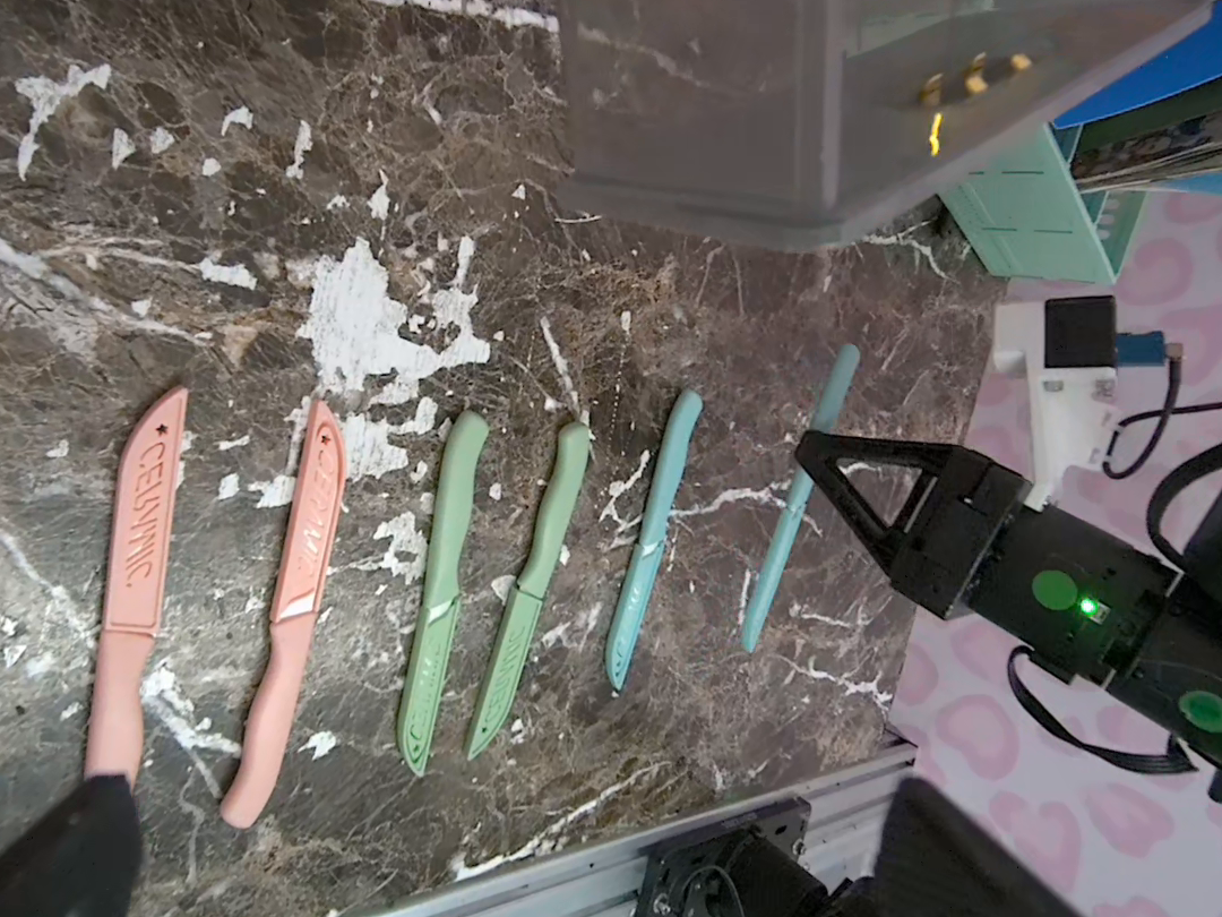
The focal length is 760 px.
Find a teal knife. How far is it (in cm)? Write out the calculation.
Position in the image: (683, 416)
Edges: (612, 684), (691, 391)
Size in the image = √((691 - 612)² + (684 - 391)²) = 303 px
Real size ≈ 16.9 cm
Distance = focal length · real size / size in the image = 760 · 16.9 / 303 = 42.4 cm
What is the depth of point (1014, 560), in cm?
32.5
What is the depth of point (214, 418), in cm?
28.5
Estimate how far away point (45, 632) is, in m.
0.264
